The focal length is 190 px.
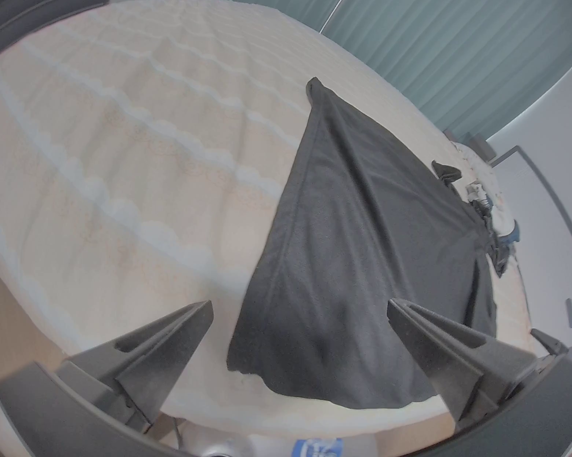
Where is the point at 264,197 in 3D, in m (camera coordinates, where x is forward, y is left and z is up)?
(0.144, 0.017, 0.024)

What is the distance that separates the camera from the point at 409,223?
21.8 centimetres

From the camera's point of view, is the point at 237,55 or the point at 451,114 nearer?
the point at 237,55

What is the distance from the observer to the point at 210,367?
0.09m

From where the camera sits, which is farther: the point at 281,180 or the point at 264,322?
the point at 281,180

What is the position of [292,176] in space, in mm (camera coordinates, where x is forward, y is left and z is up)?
(162, -5, 45)

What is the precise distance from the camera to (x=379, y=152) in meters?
0.26

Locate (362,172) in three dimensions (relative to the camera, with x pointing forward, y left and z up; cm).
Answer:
(20.5, -8.9, 6.5)

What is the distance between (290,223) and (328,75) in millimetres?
422

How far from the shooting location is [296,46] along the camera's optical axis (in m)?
0.38

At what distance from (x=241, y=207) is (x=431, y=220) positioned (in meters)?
0.29

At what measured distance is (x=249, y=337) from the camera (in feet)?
0.33

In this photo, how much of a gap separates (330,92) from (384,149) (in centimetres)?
13.9

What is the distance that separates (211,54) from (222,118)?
0.511 ft

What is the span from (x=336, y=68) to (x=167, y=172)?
1.890ft

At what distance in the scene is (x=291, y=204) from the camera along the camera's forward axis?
0.15 m

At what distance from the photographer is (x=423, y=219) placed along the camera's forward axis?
24.3 cm

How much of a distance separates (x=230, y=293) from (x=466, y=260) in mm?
405

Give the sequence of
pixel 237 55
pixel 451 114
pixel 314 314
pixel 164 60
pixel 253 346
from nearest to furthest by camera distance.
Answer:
pixel 253 346 → pixel 314 314 → pixel 164 60 → pixel 237 55 → pixel 451 114

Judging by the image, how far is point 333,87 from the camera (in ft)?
1.08

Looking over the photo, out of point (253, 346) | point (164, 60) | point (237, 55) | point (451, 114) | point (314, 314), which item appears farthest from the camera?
point (451, 114)

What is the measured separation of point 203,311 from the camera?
8.8cm

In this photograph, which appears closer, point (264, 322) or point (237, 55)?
point (264, 322)
